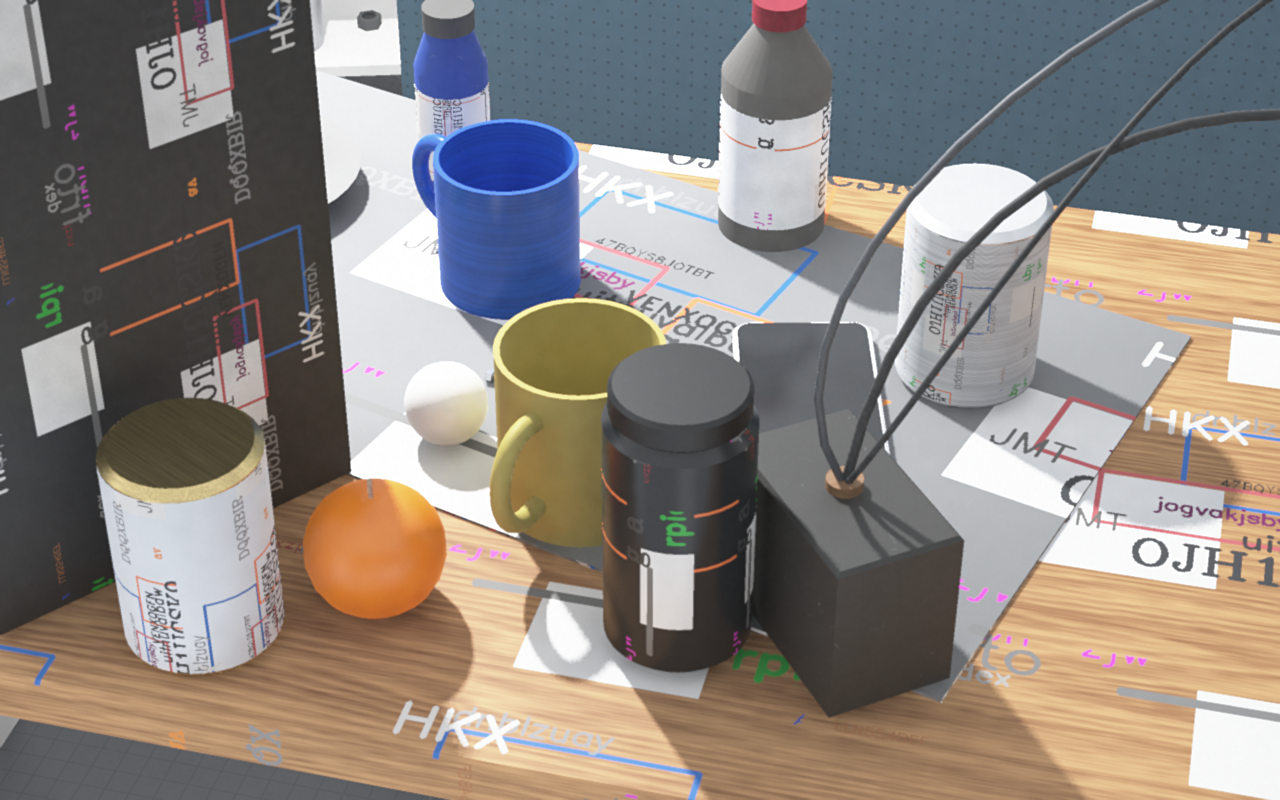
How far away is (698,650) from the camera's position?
3.597ft

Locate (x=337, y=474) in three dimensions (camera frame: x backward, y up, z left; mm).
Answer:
(-1222, -38, 153)

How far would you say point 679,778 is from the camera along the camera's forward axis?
1060 millimetres

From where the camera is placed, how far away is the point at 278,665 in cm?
111.7

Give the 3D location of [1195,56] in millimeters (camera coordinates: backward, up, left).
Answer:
(-1018, 144, -233)

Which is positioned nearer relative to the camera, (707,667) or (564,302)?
(707,667)

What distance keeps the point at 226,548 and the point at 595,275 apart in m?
0.368

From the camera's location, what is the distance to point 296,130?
109.9 centimetres

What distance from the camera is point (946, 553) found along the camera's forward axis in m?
1.056

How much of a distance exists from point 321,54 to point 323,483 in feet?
5.470

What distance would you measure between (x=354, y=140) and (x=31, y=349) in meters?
0.428

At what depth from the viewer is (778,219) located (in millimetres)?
1379

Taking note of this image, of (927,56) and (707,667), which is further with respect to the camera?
(927,56)

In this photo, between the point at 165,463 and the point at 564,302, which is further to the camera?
the point at 564,302

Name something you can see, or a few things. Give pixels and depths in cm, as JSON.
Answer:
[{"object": "can", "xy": [192, 535], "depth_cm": 105.8}, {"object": "mug", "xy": [557, 428], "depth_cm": 114.0}]

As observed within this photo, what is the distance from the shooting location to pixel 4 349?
105.3 cm

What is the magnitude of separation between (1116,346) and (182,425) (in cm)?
52.2

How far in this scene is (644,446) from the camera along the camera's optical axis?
40.81 inches
